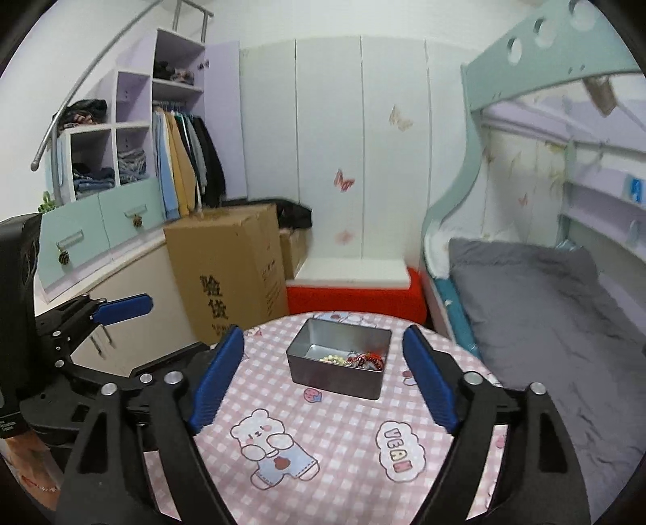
[request] How long would a straight line from pixel (x=282, y=290) to pixel (x=416, y=207) be?
[A] 291 millimetres [B] 163 millimetres [C] 517 millimetres [D] 922 millimetres
[reply] D
[request] Tell me the distance from the viewpoint to pixel (x=242, y=433).
[A] 274 millimetres [B] 462 millimetres
[reply] A
[request] Check if pixel (x=416, y=207) is closer to camera than pixel (x=212, y=273).
[A] No [B] Yes
[reply] A
[request] Checking: how far is pixel (x=487, y=242) from my camera right now?
[A] 257 millimetres [B] 1140 millimetres [C] 122 millimetres [D] 541 millimetres
[reply] B
